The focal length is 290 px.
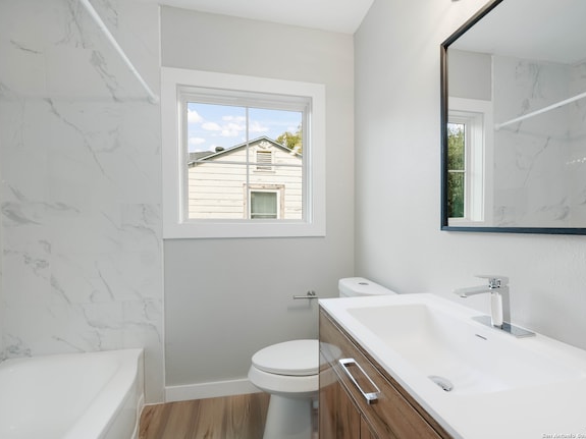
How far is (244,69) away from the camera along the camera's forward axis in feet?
6.17

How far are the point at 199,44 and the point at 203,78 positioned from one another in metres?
0.22

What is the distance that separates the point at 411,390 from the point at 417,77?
50.4 inches

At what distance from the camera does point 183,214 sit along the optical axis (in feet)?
6.30

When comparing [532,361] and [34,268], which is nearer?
[532,361]

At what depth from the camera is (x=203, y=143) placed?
1.96 metres

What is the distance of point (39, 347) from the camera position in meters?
1.71

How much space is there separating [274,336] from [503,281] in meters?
1.49

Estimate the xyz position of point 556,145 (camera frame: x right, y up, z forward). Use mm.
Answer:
(675, 190, 705)

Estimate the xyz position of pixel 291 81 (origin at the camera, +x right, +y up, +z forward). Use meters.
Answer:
(0.00, 0.93, 1.93)

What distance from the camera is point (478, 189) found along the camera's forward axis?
981 millimetres

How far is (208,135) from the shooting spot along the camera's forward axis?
197cm

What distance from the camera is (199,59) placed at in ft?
6.01

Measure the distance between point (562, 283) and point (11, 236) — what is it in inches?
97.5

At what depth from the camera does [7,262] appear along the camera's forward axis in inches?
66.1

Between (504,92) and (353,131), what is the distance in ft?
4.00

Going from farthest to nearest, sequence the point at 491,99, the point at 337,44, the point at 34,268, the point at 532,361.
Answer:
the point at 337,44, the point at 34,268, the point at 491,99, the point at 532,361

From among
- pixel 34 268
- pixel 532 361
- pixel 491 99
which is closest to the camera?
pixel 532 361

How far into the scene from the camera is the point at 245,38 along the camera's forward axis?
1875mm

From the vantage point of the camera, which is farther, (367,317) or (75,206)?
(75,206)

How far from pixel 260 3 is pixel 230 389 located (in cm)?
243

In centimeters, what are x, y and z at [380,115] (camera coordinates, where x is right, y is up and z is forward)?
(51, 60, 164)
